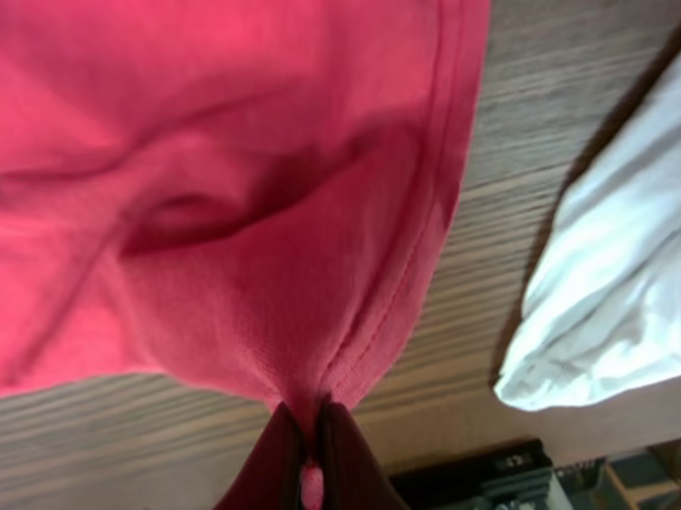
**Question:** Distance of pixel 122,373 relative to pixel 128,221 in centimeters?
**Answer:** 9.1 cm

**Question:** If you measured from the camera, would pixel 128,221 or pixel 541,269 be closer?
**Answer:** pixel 128,221

**Question:** Say the depth of pixel 92,170. Use centimeters.
**Answer:** 15.0 cm

